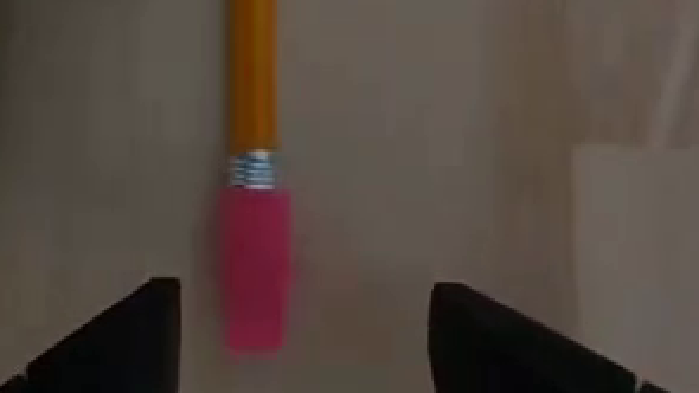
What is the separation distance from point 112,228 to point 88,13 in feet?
0.116

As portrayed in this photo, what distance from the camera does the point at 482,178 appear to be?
0.443 feet

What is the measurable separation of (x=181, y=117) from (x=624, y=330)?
0.084 meters

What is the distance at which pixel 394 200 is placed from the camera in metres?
0.131

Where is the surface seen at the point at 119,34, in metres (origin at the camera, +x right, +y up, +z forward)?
(-0.038, 0.027, 0.122)

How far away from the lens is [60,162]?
11.9 centimetres

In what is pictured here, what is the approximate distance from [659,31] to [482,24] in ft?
0.107

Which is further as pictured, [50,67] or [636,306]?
[636,306]

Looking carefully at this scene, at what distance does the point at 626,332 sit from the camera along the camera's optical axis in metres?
0.140

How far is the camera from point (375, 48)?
5.18 inches

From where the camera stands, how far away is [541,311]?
5.37 inches

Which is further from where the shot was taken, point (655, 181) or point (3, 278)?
point (655, 181)

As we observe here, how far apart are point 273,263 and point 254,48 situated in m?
0.035

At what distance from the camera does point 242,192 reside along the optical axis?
12.3 centimetres

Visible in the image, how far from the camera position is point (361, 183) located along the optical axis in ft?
0.427

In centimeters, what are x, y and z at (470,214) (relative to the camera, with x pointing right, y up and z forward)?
(2.0, -0.3, 13.4)

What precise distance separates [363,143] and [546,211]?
34 mm

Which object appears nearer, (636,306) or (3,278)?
(3,278)

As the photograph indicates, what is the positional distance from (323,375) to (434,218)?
32 mm

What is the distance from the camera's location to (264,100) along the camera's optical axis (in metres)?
0.124

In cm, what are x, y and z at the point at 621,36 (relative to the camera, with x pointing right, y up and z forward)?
(4.7, 2.8, 14.1)
